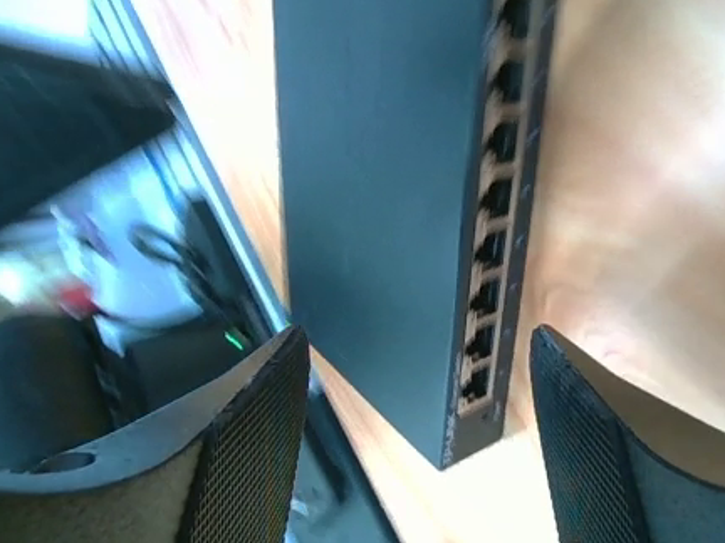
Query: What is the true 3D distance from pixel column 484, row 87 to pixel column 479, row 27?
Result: 1.3 centimeters
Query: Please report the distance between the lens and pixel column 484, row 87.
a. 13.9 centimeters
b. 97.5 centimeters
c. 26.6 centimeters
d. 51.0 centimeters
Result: a
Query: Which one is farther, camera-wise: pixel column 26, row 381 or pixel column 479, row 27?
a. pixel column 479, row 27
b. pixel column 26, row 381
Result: b
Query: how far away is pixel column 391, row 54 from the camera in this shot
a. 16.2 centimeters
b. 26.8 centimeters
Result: a
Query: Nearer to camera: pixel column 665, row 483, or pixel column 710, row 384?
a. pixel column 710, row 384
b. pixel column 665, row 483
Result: b
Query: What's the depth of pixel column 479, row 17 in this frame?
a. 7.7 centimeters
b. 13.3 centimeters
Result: b
